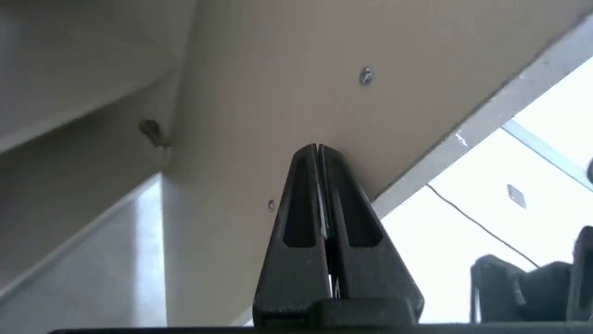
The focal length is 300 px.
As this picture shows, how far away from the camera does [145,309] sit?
24.23 inches

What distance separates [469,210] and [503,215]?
19.8cm

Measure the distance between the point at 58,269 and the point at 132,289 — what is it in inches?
5.51

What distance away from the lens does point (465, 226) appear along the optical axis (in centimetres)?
125.3

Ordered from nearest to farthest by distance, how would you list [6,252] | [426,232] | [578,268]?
[578,268]
[6,252]
[426,232]

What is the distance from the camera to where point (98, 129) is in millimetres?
612

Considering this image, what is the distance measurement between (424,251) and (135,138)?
38.73 inches

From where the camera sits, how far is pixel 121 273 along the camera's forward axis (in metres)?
0.624

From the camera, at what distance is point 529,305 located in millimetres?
376

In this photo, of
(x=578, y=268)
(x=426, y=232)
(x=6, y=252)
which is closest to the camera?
(x=578, y=268)

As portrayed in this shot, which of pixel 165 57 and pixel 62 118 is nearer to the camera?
pixel 62 118

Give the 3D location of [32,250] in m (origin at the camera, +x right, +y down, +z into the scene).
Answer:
(-0.405, 0.124, 0.459)

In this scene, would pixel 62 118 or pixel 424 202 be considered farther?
pixel 424 202

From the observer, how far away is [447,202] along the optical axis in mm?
1275

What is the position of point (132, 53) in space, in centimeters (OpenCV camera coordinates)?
(-23.8, -17.0, 43.7)

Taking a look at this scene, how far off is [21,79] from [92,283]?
422 millimetres

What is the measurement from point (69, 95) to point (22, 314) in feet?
1.401

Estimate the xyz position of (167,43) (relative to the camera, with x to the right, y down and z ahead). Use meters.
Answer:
(-0.192, -0.190, 0.450)

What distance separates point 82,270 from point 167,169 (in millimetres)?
268

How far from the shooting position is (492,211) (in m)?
1.319

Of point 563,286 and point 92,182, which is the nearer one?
point 563,286

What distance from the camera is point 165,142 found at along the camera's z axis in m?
0.565

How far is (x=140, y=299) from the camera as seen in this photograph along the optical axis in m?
0.621
